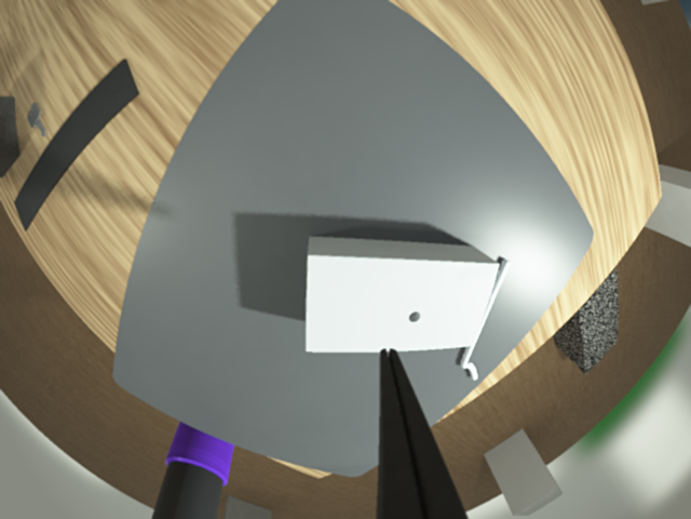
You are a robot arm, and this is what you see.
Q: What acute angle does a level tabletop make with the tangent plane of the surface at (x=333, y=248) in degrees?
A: 90
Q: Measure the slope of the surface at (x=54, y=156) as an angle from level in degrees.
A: 0
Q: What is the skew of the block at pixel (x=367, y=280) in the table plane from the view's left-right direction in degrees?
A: 5
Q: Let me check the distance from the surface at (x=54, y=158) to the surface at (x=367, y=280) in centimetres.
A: 26.8
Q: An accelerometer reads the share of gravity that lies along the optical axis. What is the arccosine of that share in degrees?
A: 22
